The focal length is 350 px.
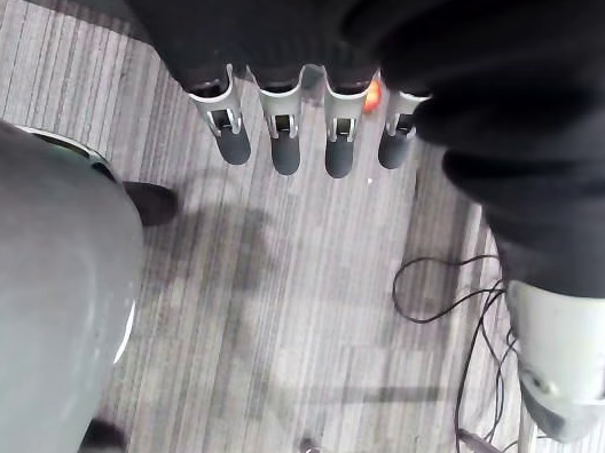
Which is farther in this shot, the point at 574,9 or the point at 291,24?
the point at 291,24

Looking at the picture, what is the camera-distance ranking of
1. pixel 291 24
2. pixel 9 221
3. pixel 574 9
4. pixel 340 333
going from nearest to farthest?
pixel 574 9 → pixel 291 24 → pixel 9 221 → pixel 340 333

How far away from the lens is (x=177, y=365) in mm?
584

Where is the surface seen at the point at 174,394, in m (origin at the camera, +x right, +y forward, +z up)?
(-0.213, 0.580, -0.282)

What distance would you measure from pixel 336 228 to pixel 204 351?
330mm

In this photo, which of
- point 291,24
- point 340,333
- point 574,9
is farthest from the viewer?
point 340,333

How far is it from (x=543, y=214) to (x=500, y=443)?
1.044m

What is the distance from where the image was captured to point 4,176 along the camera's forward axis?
0.410 ft

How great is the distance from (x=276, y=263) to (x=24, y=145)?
1.676ft

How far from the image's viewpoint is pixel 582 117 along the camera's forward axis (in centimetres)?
5.1

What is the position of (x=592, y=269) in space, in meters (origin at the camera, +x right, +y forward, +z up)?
(0.060, 0.068, -0.009)

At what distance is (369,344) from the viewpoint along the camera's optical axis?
70.9 cm

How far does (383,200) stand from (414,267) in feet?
0.539

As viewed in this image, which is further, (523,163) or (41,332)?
(41,332)

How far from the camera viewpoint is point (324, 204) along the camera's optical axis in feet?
2.237

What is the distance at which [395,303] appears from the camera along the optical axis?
73.3 centimetres

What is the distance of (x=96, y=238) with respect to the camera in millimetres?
172

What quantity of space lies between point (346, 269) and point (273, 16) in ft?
2.108

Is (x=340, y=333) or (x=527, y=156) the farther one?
(x=340, y=333)

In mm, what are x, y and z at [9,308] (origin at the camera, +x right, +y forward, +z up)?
(-97, 120, -27)

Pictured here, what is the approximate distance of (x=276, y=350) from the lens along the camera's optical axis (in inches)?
25.28

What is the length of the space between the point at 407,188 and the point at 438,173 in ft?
0.302

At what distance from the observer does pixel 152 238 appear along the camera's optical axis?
1.897 feet
